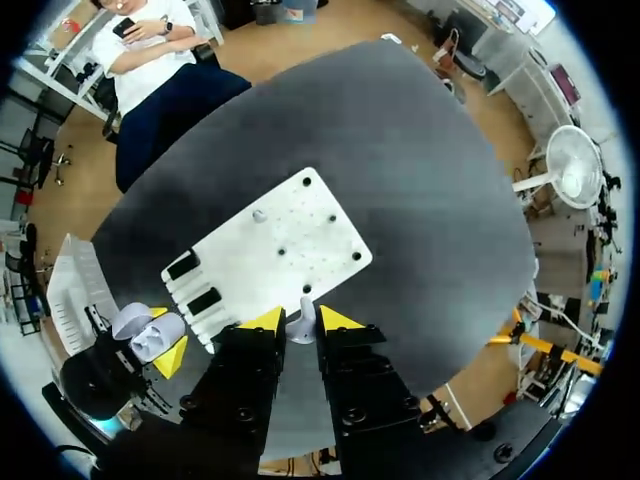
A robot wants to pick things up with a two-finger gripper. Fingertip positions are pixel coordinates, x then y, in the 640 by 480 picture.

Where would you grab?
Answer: [[200, 287], [216, 311]]

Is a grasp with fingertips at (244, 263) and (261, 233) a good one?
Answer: No

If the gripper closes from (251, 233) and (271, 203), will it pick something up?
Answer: Yes

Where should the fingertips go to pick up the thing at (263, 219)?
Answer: [[254, 229], [268, 207]]

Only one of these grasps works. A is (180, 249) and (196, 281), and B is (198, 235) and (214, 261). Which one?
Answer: A

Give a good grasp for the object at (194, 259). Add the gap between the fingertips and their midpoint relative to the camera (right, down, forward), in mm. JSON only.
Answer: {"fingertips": [[181, 253], [195, 276]], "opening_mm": 42, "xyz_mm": [-180, 48, 279]}

